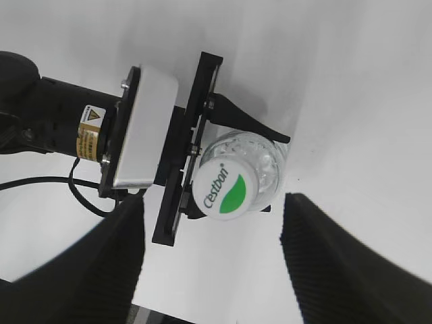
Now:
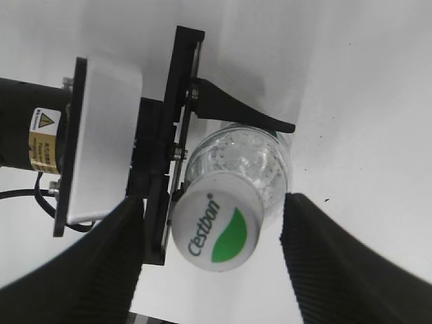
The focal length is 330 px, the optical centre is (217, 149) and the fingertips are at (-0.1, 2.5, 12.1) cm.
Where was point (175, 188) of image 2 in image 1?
[187, 182]
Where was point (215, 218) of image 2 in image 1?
[224, 181]
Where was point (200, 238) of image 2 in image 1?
[212, 195]
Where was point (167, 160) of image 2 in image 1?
[185, 156]
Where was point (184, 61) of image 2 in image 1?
[205, 79]
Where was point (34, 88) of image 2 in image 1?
[85, 90]
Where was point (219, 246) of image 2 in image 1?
[226, 201]
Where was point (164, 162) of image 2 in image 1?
[182, 156]
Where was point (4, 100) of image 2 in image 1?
[62, 96]
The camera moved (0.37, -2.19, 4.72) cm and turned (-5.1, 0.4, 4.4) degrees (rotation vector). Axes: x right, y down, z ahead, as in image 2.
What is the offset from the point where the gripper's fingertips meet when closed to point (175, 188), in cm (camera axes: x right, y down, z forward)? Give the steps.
In image 1: (187, 182)
Lens distortion: small
Without the rotation = (187, 182) rotated by (5.1, -0.4, -4.4) degrees = (186, 155)
Shift in y = 155 - 188 = -33 px
Pixels from centre = 155 - 149 = 6 px
Depth = (focal length * move down - pixels from centre * move ahead) / shift = (330 * (-2.19) - 6 * 4.72) / (-33) = (-722.7 - 28.32) / (-33) = -751.02 / (-33) = 22.8 cm
Right of the camera = (x - centre x) * depth / focal length = (175 - 217) * 22.8 / 330 = -2.9 cm
Down from the camera = (y - centre y) * depth / focal length = (188 - 149) * 22.8 / 330 = 2.7 cm
Offset = (right, down, depth) - fingertips = (-2.9, 2.7, 22.8) - (-0.1, 2.5, 12.1) = (-2.8, 0.2, 10.7) cm
Between the fingers? no
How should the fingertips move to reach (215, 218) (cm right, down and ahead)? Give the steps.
In image 1: (224, 181)
Lens distortion: small
Without the rotation = (224, 181) rotated by (5.1, -0.4, -4.4) degrees = (223, 151)
Shift in y = 151 - 218 = -67 px
Pixels from centre = 151 - 149 = 2 px
Depth = (focal length * move down - pixels from centre * move ahead) / shift = (330 * (-2.19) - 2 * 4.72) / (-67) = (-722.7 - 9.44) / (-67) = -732.14 / (-67) = 10.9 cm
Right of the camera = (x - centre x) * depth / focal length = (215 - 217) * 10.9 / 330 = -0.1 cm
Down from the camera = (y - centre y) * depth / focal length = (218 - 149) * 10.9 / 330 = 2.3 cm
Offset = (right, down, depth) - fingertips = (-0.1, 2.3, 10.9) - (-0.1, 2.5, 12.1) = (0.0, -0.2, -1.2) cm
Between the fingers? yes
